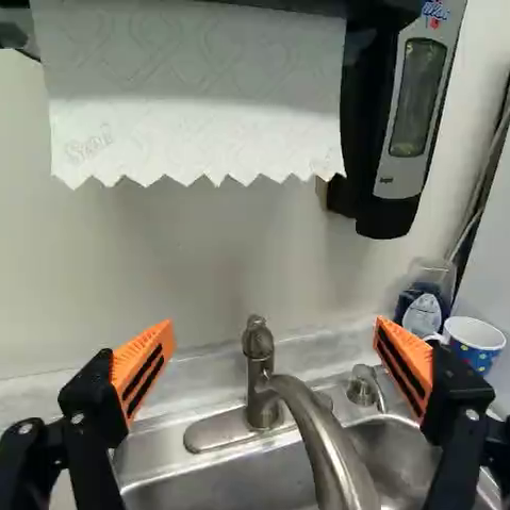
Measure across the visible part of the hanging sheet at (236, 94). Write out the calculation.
True size ≈ 19.8 cm
Edge pixels: (49, 94), (339, 94)
Size in the image = 339 - 49 = 290 px
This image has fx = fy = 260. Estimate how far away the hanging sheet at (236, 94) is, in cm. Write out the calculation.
Depth = focal length × true size / size in the image = 260 × 19.8 / 290 = 17.8 cm
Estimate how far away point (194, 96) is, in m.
0.175
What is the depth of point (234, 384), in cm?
50.1
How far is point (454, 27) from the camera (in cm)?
27.6
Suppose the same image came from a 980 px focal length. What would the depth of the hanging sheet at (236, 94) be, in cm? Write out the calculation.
Depth = focal length × true size / size in the image = 980 × 19.8 / 290 = 66.9 cm
